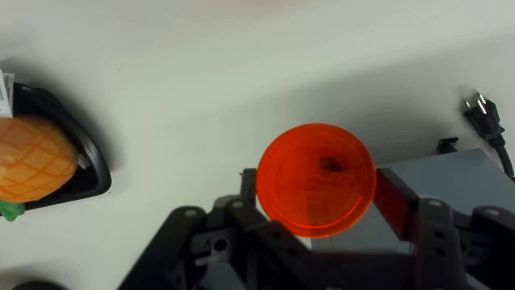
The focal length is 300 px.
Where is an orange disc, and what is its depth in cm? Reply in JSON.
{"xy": [315, 178], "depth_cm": 16.4}
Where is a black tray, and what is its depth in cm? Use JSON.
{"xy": [36, 102], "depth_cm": 29.1}
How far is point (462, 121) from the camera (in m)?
0.31
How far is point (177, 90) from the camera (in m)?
0.31
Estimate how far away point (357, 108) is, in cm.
30.9
